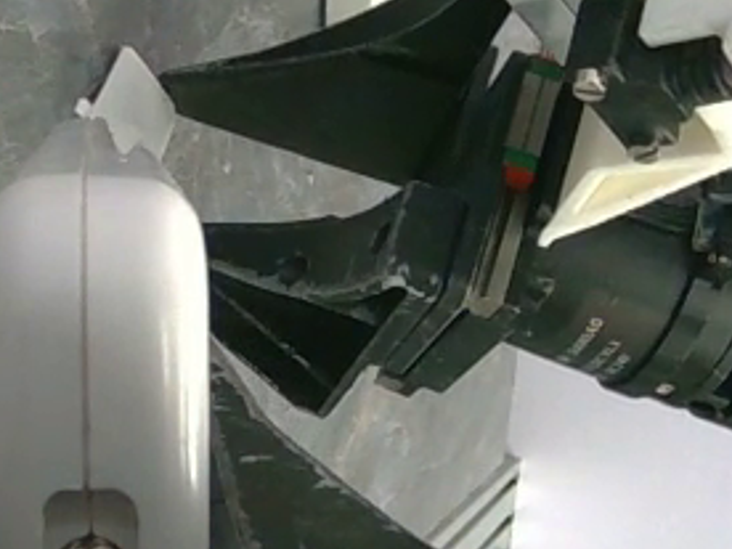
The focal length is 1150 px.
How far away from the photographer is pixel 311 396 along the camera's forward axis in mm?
300

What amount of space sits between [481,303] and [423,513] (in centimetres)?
46.4

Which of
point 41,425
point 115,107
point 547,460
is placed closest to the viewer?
point 41,425

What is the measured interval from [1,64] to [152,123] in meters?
0.067

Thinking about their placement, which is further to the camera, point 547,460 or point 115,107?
point 547,460

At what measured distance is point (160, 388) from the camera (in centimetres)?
8.1

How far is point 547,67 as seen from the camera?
249mm

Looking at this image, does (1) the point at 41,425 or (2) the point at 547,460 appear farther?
(2) the point at 547,460

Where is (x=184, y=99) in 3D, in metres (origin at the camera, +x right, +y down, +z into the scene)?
(-0.053, -0.051, 0.328)

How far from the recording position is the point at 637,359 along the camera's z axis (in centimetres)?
27.5

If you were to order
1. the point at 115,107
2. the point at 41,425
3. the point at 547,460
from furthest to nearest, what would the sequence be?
the point at 547,460, the point at 115,107, the point at 41,425

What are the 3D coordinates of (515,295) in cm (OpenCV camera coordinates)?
(2.8, 0.4, 24.2)

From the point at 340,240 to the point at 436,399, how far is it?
1.389 feet

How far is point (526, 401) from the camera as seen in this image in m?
0.887

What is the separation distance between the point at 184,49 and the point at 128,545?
0.283 m

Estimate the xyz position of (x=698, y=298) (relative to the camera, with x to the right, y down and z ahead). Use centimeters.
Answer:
(6.9, 0.5, 26.7)

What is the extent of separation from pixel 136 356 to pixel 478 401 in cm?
69.4

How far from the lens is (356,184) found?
0.502m

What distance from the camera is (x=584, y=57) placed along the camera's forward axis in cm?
19.6

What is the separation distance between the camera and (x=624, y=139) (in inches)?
8.39

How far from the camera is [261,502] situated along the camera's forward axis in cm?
9.2
